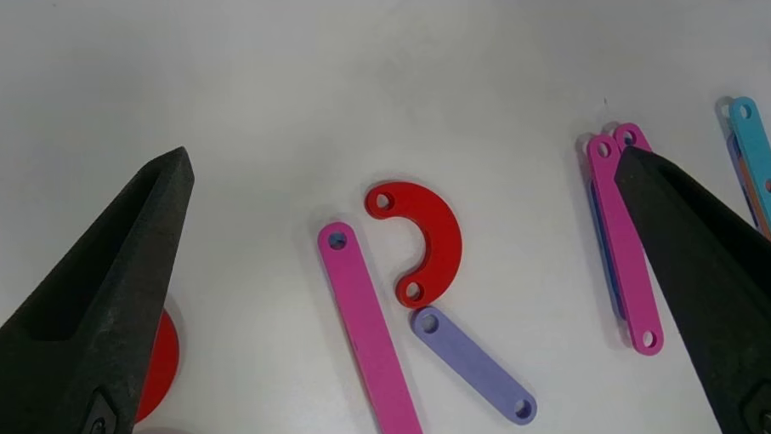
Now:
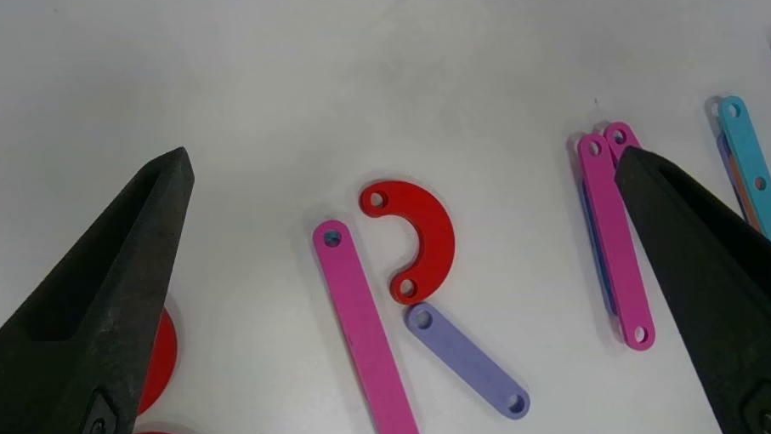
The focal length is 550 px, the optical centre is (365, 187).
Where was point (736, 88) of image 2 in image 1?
[747, 90]
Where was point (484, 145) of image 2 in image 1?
[492, 145]
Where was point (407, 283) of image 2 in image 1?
[413, 287]
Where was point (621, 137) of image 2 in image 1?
[631, 138]
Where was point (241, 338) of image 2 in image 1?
[244, 341]
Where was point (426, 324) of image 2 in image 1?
[432, 328]
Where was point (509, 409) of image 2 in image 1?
[516, 415]
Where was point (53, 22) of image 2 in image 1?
[54, 18]
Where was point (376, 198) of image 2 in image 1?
[382, 200]
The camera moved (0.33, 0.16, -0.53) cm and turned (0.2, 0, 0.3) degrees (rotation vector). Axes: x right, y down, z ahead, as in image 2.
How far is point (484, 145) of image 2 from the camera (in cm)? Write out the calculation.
In image 1: (492, 145)
Lens distortion: small
With the camera's turn undone = (492, 145) rotated by (-0.2, 0, -0.3) degrees = (492, 146)
Shift in x = 492 − 484 = 8 px, too small to triangulate
Depth ≈ 32.6 cm
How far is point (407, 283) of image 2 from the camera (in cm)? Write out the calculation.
In image 1: (413, 287)
Lens distortion: small
With the camera's turn undone = (413, 287) rotated by (-0.2, 0, -0.3) degrees = (414, 289)
Shift in x = 414 − 407 = 7 px, too small to triangulate
Depth ≈ 30.3 cm
